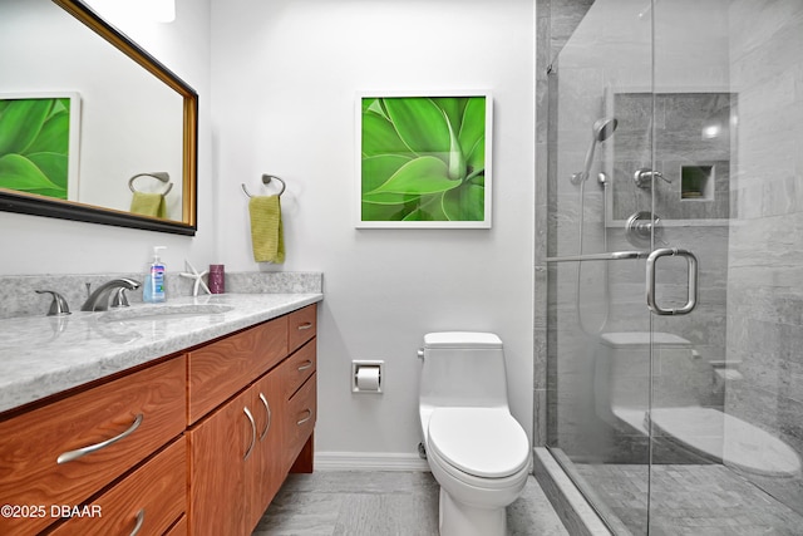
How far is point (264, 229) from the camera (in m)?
1.817
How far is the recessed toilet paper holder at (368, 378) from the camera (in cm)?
185.9
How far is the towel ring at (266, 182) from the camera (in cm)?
188.7
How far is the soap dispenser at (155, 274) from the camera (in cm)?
141.3
